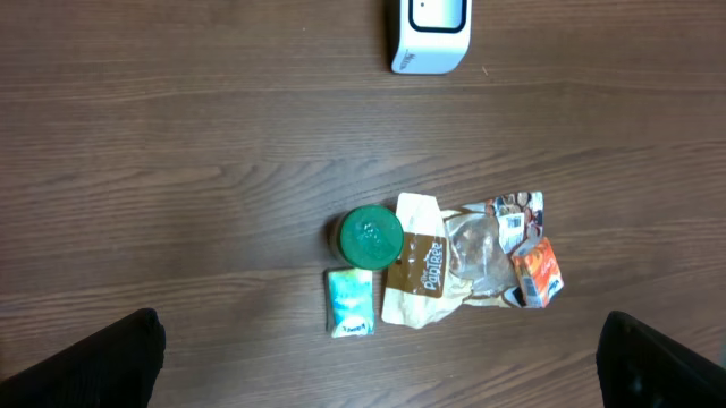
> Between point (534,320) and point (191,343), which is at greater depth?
point (534,320)
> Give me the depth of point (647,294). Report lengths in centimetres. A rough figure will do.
54
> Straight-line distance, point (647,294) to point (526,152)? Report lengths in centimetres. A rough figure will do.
28
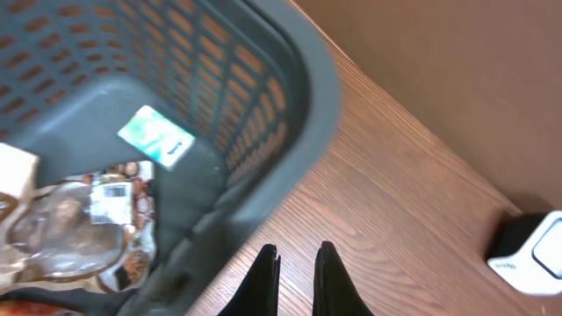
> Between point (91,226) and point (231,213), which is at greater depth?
point (91,226)
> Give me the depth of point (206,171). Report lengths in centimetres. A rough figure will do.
40
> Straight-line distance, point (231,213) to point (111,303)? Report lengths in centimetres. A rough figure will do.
29
